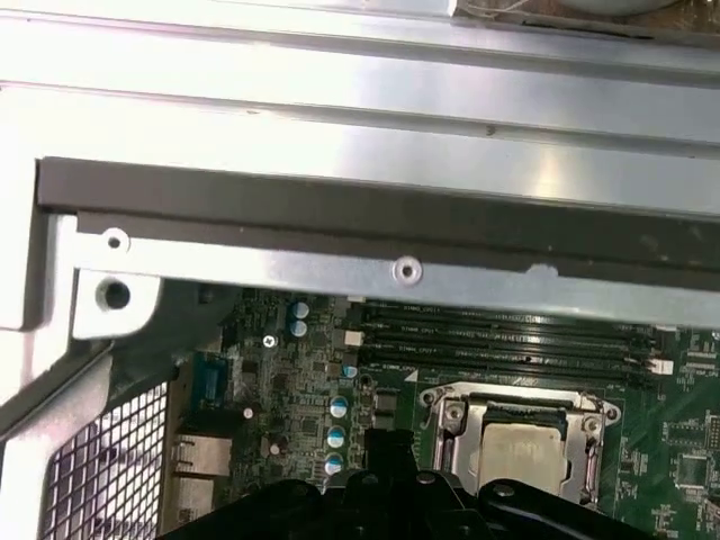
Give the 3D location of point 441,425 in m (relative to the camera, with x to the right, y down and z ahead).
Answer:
(0.042, 0.075, 0.221)

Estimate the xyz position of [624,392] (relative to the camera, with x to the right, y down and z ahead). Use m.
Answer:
(0.137, 0.060, 0.226)

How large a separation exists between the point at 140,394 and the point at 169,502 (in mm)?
66

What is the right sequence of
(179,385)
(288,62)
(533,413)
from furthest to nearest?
(288,62), (533,413), (179,385)

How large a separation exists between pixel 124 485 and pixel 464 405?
5.90 inches

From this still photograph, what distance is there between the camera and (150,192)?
0.07 metres

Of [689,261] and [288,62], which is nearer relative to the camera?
[689,261]

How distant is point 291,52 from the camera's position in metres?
0.24

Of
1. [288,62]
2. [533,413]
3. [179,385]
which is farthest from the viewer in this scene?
[288,62]

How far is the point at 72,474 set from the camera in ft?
0.41

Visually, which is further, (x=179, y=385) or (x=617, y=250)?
(x=179, y=385)

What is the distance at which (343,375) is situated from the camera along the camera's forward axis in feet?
0.73

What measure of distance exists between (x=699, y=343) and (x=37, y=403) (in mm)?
276

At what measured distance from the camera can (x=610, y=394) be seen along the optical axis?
8.89 inches

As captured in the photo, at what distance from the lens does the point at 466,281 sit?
0.08 metres

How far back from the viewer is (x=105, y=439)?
0.467 ft

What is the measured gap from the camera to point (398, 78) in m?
0.25

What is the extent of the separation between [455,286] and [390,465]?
0.07 m

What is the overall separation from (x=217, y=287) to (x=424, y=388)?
0.12m

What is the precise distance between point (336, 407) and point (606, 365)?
0.14 m

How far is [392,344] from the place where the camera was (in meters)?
0.22

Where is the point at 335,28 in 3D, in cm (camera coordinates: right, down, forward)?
(-1.2, -13.7, 24.6)
